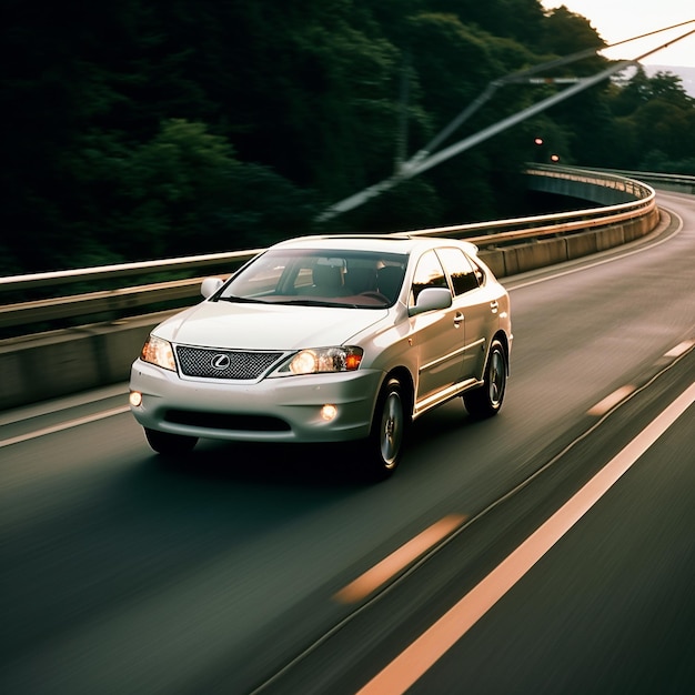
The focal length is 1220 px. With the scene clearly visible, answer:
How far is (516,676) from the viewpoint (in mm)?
4480

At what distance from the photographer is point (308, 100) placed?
45.9 metres

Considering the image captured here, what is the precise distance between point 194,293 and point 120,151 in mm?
20151

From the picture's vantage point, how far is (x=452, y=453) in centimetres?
860

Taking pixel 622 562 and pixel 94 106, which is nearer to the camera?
pixel 622 562

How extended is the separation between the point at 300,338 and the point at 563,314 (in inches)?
438

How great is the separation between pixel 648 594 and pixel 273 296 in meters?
3.88

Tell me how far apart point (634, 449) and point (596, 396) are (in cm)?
221

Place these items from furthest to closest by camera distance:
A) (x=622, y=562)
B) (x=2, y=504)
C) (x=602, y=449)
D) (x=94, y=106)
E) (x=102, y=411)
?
(x=94, y=106) > (x=102, y=411) > (x=602, y=449) > (x=2, y=504) > (x=622, y=562)

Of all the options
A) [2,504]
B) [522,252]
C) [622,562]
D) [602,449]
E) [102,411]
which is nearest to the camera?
[622,562]

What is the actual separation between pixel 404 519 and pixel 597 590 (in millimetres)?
1517

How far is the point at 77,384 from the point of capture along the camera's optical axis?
11352 millimetres

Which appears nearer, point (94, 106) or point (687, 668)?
point (687, 668)

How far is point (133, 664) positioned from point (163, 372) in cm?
320

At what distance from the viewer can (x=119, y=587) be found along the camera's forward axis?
5.55 m

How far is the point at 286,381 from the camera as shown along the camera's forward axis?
7.31 metres

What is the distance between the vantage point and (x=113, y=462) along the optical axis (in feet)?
27.0

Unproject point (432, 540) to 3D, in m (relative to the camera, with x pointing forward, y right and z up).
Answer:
(6.33, 0.44, -1.00)

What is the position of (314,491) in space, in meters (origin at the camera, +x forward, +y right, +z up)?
(7.42, -0.20, -0.88)

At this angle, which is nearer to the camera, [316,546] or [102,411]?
[316,546]

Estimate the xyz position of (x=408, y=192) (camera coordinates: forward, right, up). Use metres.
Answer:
(51.50, 2.56, 6.54)

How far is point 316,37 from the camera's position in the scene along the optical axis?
47375mm

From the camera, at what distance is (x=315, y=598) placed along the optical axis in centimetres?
540
